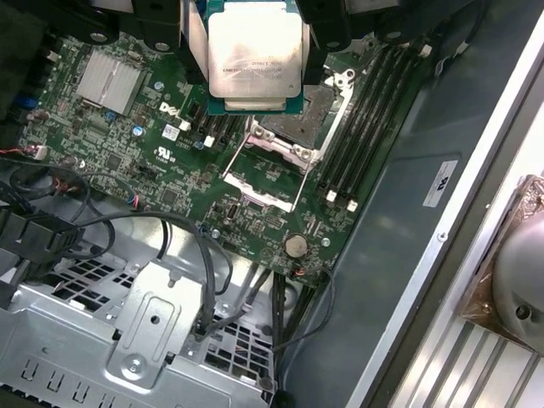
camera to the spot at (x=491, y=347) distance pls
14 inches
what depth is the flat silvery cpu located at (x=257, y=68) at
6 inches
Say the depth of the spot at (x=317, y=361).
10 inches
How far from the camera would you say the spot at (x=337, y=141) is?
12 inches
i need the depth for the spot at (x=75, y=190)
12 inches
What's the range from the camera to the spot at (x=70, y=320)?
9 inches
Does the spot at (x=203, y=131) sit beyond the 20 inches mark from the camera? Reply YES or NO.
NO
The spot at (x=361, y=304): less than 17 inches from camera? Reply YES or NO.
YES
